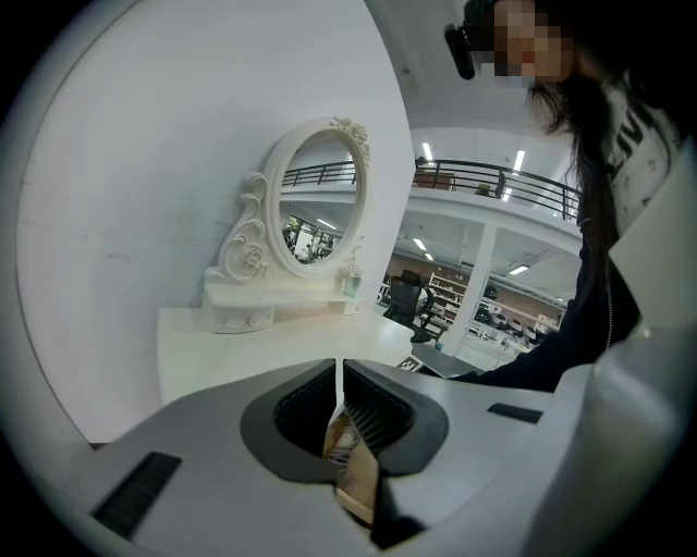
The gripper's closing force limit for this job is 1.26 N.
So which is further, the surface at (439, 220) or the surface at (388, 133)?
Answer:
The surface at (439, 220) is the more distant one.
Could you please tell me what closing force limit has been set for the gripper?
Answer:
1.26 N
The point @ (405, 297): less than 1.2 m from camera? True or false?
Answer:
false
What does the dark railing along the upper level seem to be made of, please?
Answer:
Metal, it seems
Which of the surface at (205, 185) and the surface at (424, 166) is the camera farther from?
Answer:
My answer is the surface at (424, 166).
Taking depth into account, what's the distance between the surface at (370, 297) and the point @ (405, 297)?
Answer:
Around 1.0 m.
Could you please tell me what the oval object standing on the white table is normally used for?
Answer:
It is a mirror, normally used for looking at one's reflection.
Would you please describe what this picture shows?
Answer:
A gripper holds a small brownish item in front of a white dressing table, with a person on the right and a large two-level room with shelves and a railed balcony behind.
